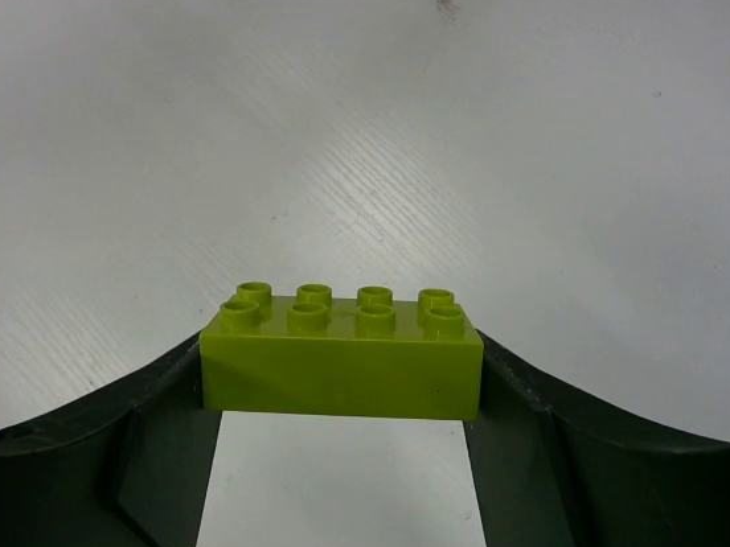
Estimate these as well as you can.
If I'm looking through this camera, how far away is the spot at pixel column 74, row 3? 33.3 centimetres
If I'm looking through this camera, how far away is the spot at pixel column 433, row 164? 31.1 centimetres
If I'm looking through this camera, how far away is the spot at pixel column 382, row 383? 11.7 centimetres
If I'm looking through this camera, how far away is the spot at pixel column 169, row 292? 29.6 centimetres
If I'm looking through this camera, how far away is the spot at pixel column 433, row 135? 31.4 centimetres
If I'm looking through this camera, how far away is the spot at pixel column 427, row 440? 28.1 centimetres
